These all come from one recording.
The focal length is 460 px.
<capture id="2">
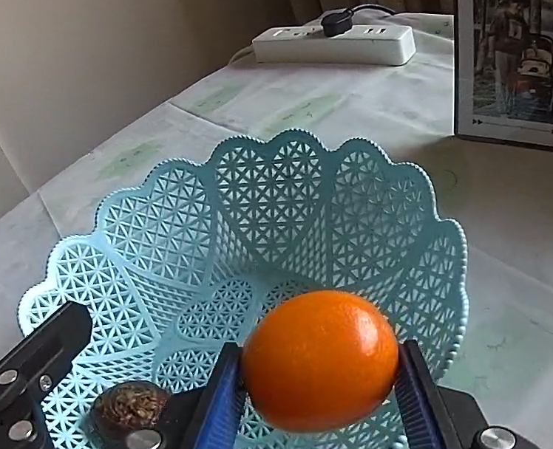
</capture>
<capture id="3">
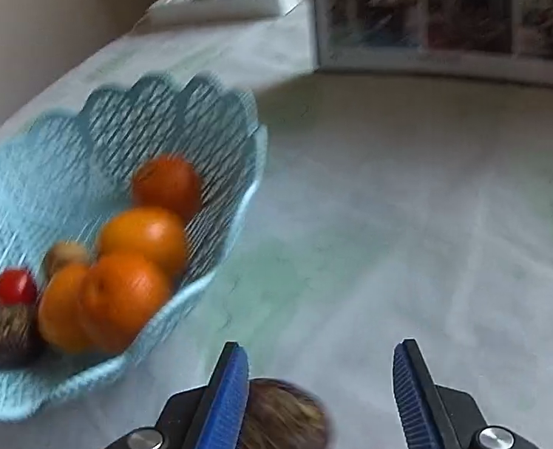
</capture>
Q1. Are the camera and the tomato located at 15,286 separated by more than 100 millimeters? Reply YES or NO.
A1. YES

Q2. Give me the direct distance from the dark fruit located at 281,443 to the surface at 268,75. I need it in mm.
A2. 282 millimeters

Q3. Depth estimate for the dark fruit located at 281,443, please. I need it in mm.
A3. 132 millimeters

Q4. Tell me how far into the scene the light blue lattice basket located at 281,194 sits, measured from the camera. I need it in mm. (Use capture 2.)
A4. 261 millimeters

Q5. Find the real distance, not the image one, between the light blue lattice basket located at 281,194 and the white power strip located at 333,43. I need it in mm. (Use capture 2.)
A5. 257 millimeters

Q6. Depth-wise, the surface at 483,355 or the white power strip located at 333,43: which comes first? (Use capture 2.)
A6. the surface at 483,355

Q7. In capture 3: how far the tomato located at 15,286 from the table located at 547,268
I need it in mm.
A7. 261 millimeters

